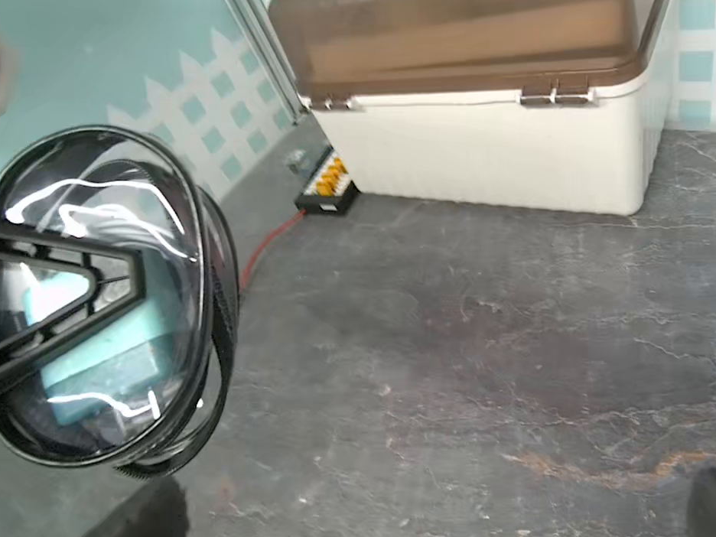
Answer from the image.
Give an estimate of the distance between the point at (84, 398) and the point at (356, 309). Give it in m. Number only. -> 0.320
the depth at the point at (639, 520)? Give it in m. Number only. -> 0.284
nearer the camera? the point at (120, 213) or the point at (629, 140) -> point at (120, 213)
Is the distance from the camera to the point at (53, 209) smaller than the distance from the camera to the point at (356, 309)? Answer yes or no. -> Yes.
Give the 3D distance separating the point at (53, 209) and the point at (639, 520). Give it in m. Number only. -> 0.319
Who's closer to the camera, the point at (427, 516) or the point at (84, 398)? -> point at (84, 398)
